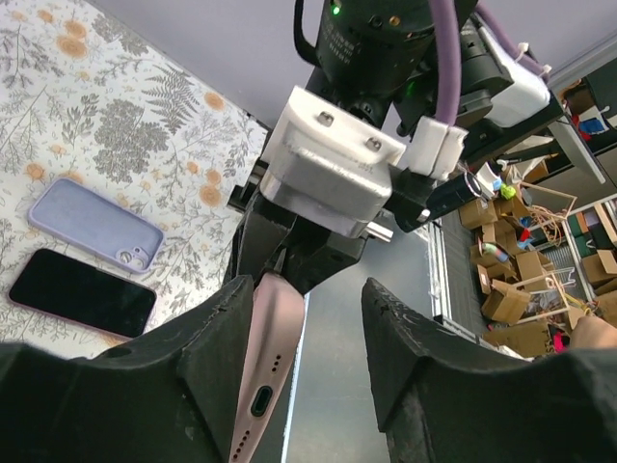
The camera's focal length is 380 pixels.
Quick one: is the dark phone under 10cm wide? True or false? True
Give the depth of the pink case at (277, 322) relative to the camera. Approximately 13.6cm
how far is it the pink case at (277, 322) to the dark phone at (59, 285) Approximately 39.9cm
